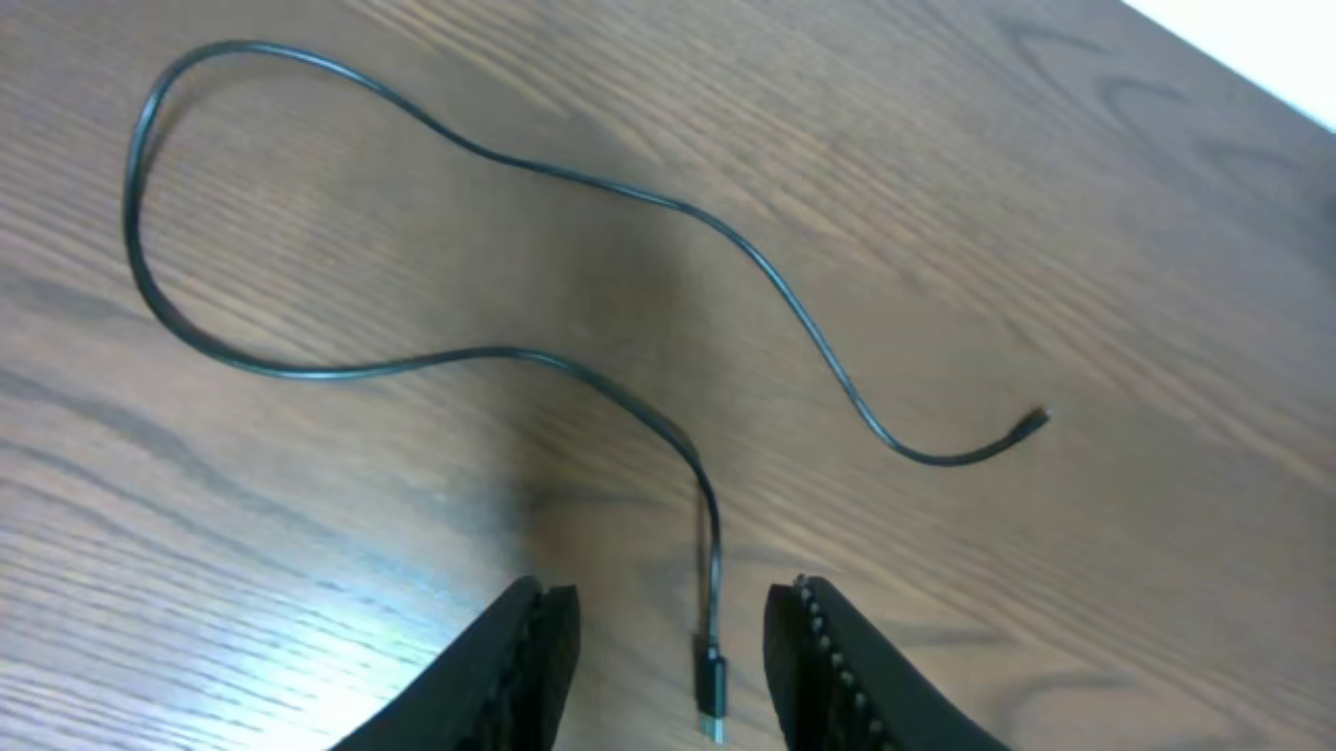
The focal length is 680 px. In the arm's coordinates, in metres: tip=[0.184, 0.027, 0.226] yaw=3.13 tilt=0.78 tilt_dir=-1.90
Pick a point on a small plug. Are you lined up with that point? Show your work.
Small plug: pixel (712, 666)
Spot straight below the gripper: (515, 581)
Gap right in the image ~ 0.095 m
Gap up in the image ~ -0.039 m
Image right, in the arm's axes = (cos(yaw), sin(yaw)) = (cos(3.13), sin(3.13)) = (-1.000, 0.012)
Image up, in the arm's axes = (-sin(yaw), cos(yaw)) = (-0.012, -1.000)
Move = gap right * image right + gap up * image up = 0.095 * (-1.000, 0.012) + (-0.039) * (-0.012, -1.000) = (-0.095, 0.040) m
Target = tip + move = (0.184, 0.027) + (-0.095, 0.040) = (0.089, 0.067) m
Distance to move = sqrt((-0.095)**2 + 0.040**2) = 0.103 m
Lined up (within 0.02 m)? 0.103 >= 0.02, so no
